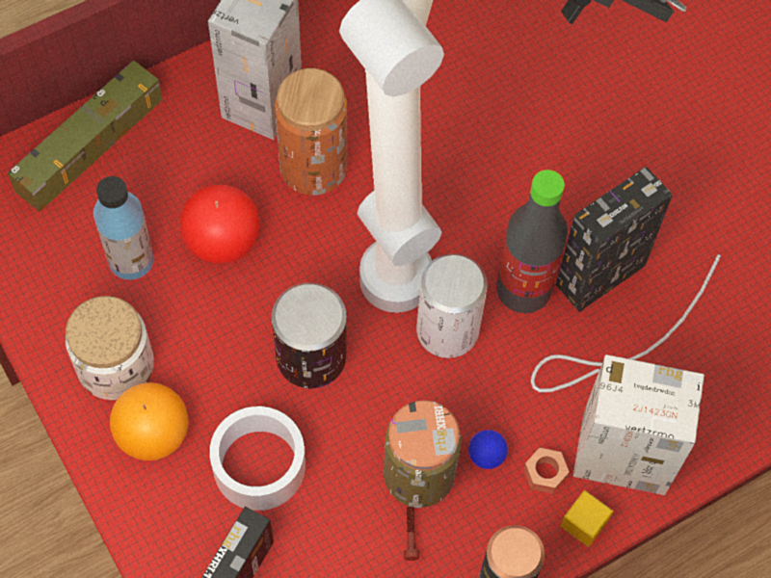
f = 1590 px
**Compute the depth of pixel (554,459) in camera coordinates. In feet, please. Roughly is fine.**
5 ft

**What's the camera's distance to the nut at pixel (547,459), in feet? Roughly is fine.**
5 ft

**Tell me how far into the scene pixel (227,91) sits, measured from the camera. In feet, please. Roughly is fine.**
6 ft

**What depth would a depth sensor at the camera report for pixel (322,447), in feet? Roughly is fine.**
5 ft

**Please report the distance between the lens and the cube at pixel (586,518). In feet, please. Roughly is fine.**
5 ft

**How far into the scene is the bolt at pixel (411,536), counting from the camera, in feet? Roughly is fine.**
5 ft

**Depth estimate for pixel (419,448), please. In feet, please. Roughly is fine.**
5 ft

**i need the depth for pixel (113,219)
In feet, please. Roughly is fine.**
5 ft

